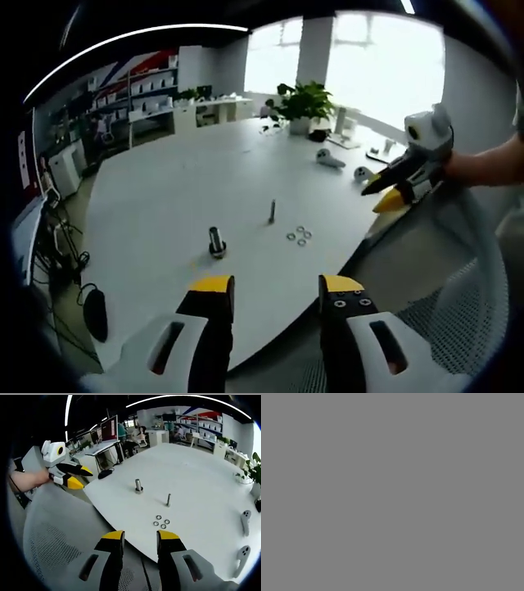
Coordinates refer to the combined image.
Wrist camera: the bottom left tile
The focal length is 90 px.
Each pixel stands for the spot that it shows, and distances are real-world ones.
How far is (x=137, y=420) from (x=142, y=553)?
6.12 m

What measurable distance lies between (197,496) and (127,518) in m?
0.31

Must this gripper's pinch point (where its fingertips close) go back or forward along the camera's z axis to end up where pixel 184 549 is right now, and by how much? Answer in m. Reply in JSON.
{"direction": "back", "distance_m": 0.078}

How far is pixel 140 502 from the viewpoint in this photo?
0.35 metres

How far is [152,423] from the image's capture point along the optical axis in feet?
13.27

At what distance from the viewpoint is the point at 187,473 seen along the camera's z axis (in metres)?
0.44

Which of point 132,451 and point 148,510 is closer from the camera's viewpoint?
point 148,510

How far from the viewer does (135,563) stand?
182mm

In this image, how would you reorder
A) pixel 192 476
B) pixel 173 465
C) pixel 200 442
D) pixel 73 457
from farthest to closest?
pixel 200 442 → pixel 73 457 → pixel 173 465 → pixel 192 476

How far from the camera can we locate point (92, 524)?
0.30m

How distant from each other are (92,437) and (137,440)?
3250mm

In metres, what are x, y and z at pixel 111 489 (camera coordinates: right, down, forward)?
(-0.136, -0.016, 0.443)

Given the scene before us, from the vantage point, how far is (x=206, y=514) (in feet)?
0.79

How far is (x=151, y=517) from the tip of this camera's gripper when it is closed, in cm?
16.8

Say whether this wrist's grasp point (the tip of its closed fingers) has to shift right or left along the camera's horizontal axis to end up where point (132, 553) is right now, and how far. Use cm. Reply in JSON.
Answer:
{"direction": "left", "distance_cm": 2.5}

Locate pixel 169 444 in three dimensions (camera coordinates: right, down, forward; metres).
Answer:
(0.438, -0.649, 0.972)

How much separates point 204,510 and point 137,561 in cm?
29.8

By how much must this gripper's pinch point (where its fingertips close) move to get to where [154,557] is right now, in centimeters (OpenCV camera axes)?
(3.9, 12.6, 6.0)

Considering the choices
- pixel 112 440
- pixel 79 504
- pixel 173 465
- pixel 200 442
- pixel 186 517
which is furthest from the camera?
pixel 200 442

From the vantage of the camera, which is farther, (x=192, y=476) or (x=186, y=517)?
(x=192, y=476)

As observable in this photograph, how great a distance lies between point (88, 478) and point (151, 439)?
2.82 metres

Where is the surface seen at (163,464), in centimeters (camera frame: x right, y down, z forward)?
(18.6, -19.8, 55.4)

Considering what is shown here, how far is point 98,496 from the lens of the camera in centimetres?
42.1

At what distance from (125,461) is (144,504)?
50.6 centimetres

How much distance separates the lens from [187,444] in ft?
10.79

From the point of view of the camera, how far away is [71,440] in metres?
2.95

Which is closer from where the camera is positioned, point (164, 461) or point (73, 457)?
point (164, 461)
